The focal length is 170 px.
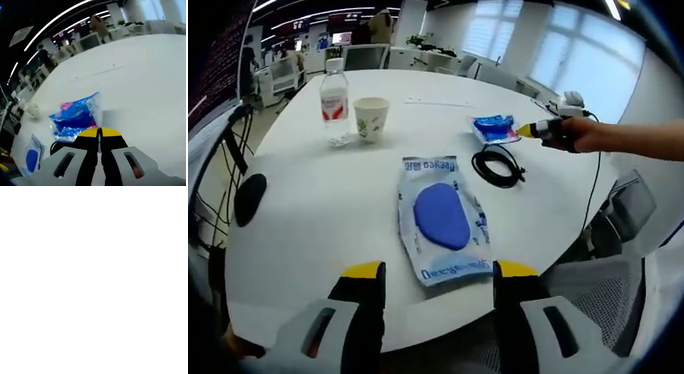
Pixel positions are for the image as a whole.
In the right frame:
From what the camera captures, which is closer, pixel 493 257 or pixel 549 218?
pixel 493 257

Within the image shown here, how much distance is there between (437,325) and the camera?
14.6cm

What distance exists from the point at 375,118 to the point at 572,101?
41.9cm

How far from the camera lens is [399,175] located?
28.4cm

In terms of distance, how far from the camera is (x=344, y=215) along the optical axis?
8.36 inches

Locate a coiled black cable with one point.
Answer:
(498, 166)

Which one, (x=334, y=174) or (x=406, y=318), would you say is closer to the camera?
(x=406, y=318)

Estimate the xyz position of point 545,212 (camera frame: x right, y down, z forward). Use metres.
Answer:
(0.228, 0.052, 0.303)

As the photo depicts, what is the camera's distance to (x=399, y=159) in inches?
12.22

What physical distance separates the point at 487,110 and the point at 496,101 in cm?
22.5

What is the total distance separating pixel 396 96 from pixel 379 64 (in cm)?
118.8

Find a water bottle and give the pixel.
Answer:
(334, 108)

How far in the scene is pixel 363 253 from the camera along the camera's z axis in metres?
0.186

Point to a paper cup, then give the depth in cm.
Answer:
(370, 118), 28.2 cm

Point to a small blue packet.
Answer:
[493,126]

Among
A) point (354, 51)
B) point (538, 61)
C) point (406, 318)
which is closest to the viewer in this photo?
point (406, 318)

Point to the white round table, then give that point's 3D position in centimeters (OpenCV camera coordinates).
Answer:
(321,238), at (-15.0, 6.7, 18.2)

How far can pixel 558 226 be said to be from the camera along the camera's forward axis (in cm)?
28.5

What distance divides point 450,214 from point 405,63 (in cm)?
328.8

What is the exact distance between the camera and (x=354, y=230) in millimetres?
202

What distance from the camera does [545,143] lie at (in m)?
0.344

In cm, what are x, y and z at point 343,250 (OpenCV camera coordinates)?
(-11.5, 7.8, 18.1)
